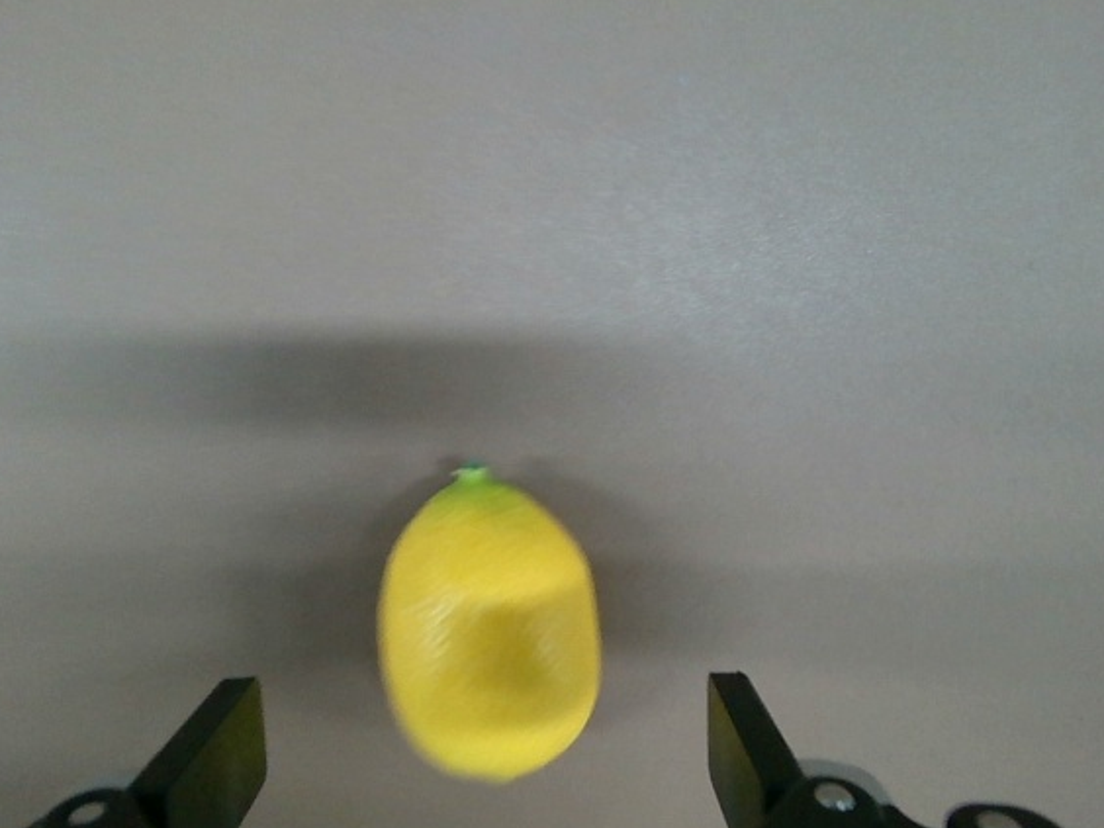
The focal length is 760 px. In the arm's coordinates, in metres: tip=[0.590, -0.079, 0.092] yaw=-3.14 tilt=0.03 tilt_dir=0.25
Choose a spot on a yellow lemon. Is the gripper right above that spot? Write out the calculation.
Yellow lemon: at (488, 627)
Going straight down, the gripper lands at: (500, 606)
Gap right in the image: about -0.003 m
Gap up in the image: about -0.006 m
Image right, in the arm's axes = (cos(yaw), sin(yaw)) = (cos(-3.14), sin(-3.14)) = (-1.000, -0.002)
Image up, in the arm's axes = (-sin(yaw), cos(yaw)) = (0.002, -1.000)
Move = gap right * image right + gap up * image up = -0.003 * (-1.000, -0.002) + (-0.006) * (0.002, -1.000) = (0.003, 0.006) m
Target = tip + move = (0.590, -0.079) + (0.003, 0.006) = (0.593, -0.073) m
Length of the move = sqrt(0.003^2 + 0.006^2) = 0.007 m
Lined up (within 0.02 m)? 0.007 < 0.02, so yes
